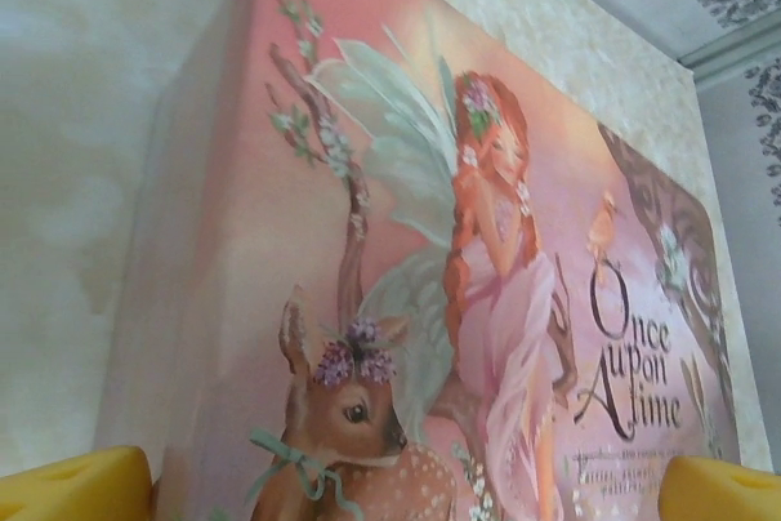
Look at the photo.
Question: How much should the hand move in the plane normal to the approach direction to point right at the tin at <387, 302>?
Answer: 0.2 in to the left and 1.0 in up

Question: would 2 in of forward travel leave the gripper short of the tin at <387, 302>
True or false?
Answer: False

